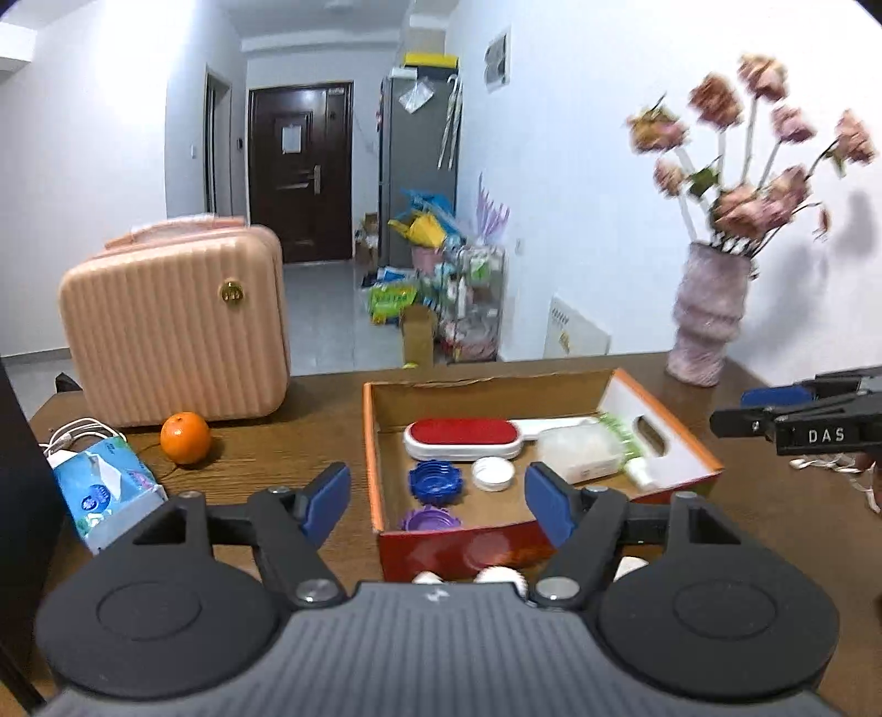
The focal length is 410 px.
Does the purple cap located at 430,519 appear to the left or to the right of the blue tissue pack located at 105,486 in the frame? -> right
Left or right: which way does the white cap located at 492,473 travel to reach the pink ribbed suitcase located at 177,331 in this shot? -> left
Which way along the image's horizontal axis does the white cap located at 492,473 need to go to meet the orange located at 186,437? Reply with left or right. -> left
